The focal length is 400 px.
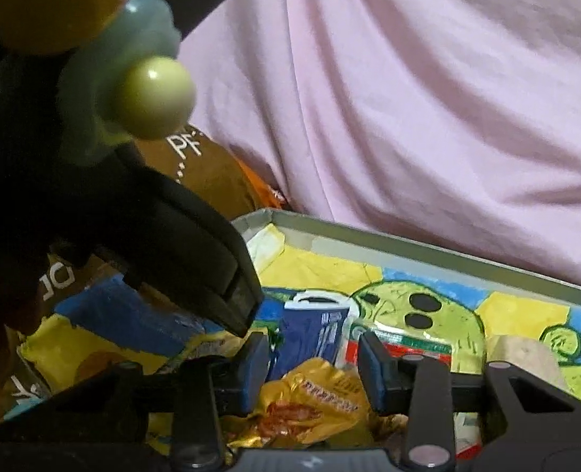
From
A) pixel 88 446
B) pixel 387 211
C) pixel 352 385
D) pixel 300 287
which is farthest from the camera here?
pixel 387 211

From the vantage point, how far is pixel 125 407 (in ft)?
0.23

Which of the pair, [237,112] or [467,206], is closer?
[467,206]

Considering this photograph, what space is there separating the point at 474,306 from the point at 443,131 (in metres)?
0.18

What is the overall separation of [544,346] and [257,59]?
38.9 centimetres

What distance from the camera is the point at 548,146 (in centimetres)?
31.0

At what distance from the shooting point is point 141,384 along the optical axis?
8.5cm

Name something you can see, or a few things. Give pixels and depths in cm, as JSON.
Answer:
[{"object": "gold foil packet", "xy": [316, 409], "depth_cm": 15.0}]

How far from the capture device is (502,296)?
0.27 meters

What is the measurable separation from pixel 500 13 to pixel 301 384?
16.65 inches

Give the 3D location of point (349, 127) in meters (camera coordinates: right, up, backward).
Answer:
(0.059, 0.111, -0.389)

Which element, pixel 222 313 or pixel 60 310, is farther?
pixel 60 310

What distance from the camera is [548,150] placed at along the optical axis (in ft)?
1.02

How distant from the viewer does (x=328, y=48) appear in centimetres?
40.1

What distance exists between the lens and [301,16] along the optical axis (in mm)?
413

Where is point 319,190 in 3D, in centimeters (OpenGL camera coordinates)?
(2.9, 4.5, -39.1)

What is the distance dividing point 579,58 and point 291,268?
15.11 inches

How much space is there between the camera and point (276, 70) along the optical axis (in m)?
0.40
